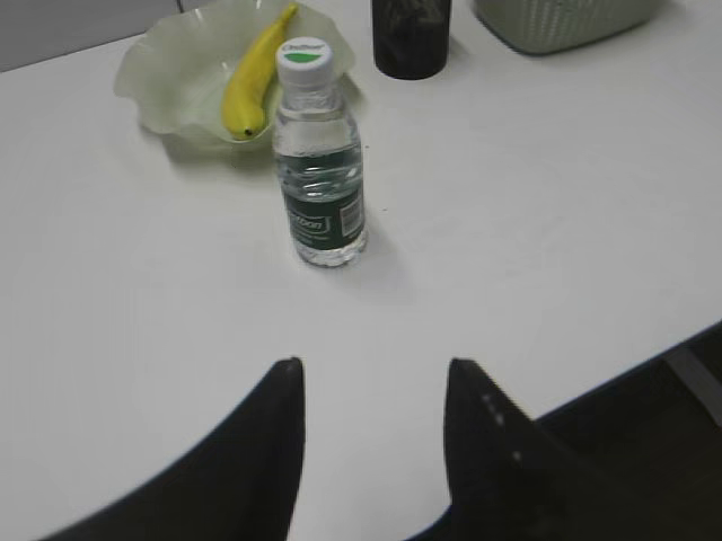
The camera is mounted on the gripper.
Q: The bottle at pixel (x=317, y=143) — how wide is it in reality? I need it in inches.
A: 2.1 inches
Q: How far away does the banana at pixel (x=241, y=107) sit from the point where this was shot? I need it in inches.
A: 17.9 inches
